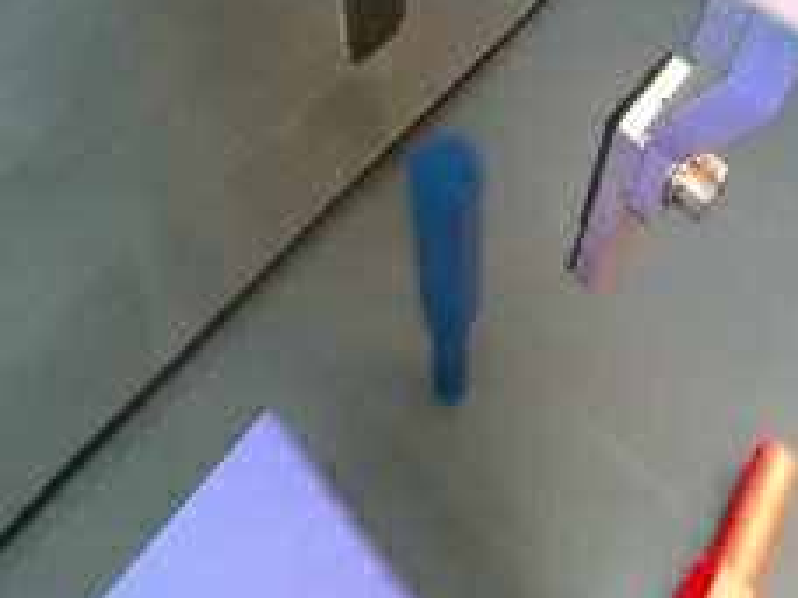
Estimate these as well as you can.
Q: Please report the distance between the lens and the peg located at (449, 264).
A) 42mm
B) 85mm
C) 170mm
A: C)
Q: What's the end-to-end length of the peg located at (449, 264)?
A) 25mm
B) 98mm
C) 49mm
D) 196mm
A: B)
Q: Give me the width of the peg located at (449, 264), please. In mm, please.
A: 19mm
